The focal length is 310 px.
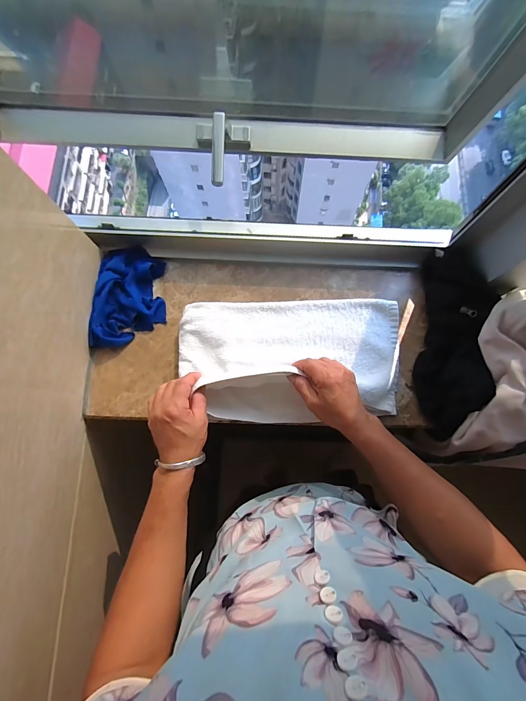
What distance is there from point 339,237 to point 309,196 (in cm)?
12.3

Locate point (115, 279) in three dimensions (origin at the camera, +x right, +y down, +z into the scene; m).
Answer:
(-0.273, -0.132, 0.599)

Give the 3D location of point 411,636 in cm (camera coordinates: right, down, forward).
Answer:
(9.9, 19.0, 19.3)

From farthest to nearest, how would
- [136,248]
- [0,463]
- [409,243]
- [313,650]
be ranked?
1. [136,248]
2. [409,243]
3. [0,463]
4. [313,650]

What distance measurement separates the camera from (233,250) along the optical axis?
0.615 metres

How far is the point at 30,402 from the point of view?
449 millimetres

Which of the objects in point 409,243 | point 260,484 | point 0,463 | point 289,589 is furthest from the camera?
point 260,484

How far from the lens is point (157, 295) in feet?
1.997

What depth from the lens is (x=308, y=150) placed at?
612 mm

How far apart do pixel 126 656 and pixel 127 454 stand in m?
0.481

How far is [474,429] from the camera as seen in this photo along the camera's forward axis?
460 mm

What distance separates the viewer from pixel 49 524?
19.18 inches

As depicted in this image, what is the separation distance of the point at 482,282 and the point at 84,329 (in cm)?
69.6

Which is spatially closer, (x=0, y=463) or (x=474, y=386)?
(x=0, y=463)

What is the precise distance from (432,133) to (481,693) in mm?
766

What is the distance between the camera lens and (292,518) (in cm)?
36.0

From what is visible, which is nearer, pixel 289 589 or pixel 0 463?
pixel 289 589

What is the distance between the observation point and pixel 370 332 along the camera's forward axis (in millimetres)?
546

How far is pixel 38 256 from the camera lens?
0.456 metres

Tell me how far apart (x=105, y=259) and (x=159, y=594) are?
56.3 cm

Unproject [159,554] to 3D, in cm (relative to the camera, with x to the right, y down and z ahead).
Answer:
(-12.7, 25.3, 37.9)

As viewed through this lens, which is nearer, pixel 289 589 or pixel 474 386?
pixel 289 589

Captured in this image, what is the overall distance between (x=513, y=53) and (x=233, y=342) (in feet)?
1.842
